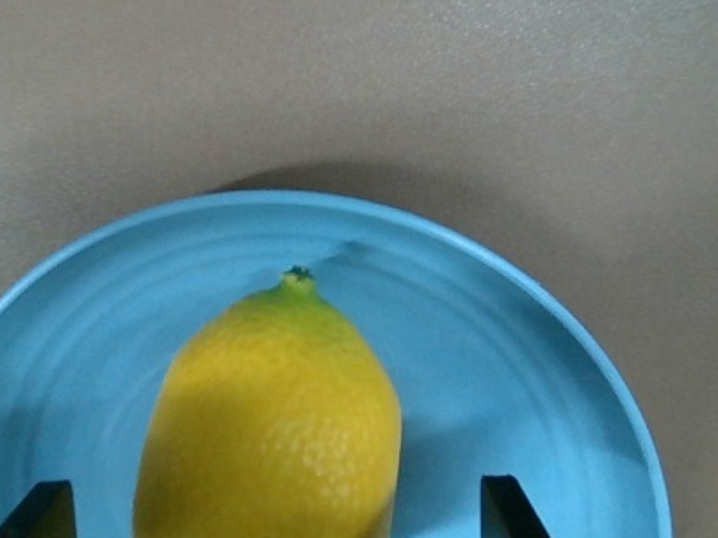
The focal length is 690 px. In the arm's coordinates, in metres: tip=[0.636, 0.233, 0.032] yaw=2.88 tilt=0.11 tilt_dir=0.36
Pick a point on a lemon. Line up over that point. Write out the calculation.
Lemon: at (268, 467)
Going straight down, the gripper lands at: (280, 487)
Gap right in the image ≈ 0.003 m
Gap up in the image ≈ 0.020 m
Image right, in the arm's axes = (cos(yaw), sin(yaw)) = (cos(2.88), sin(2.88)) = (-0.966, 0.259)
Image up, in the arm's axes = (-sin(yaw), cos(yaw)) = (-0.259, -0.966)
Move = gap right · image right + gap up · image up = 0.003 · (-0.966, 0.259) + 0.020 · (-0.259, -0.966) = (-0.008, -0.019) m
New position = tip + move = (0.636, 0.233) + (-0.008, -0.019) = (0.628, 0.214) m
Distance to move = √((-0.008)² + (-0.019)²) = 0.021 m
Lined up already (within 0.02 m)? 0.021 ≥ 0.02, so no
